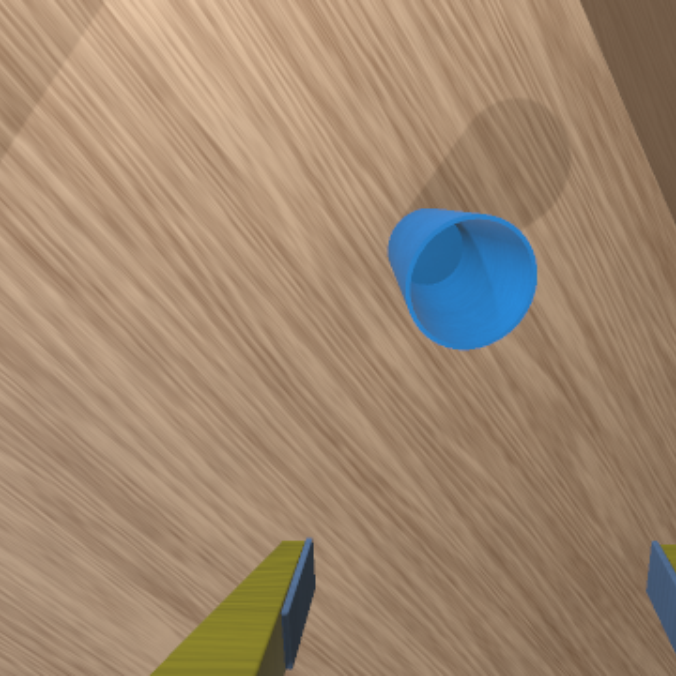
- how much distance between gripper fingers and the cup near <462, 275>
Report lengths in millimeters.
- 345 millimeters.
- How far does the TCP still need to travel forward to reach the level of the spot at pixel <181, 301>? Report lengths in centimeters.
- 30.1 centimeters.
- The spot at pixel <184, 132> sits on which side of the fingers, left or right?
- Left.
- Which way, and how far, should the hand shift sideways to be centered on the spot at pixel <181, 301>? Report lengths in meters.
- 0.187 meters to the left.
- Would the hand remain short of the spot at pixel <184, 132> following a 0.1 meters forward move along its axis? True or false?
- True.
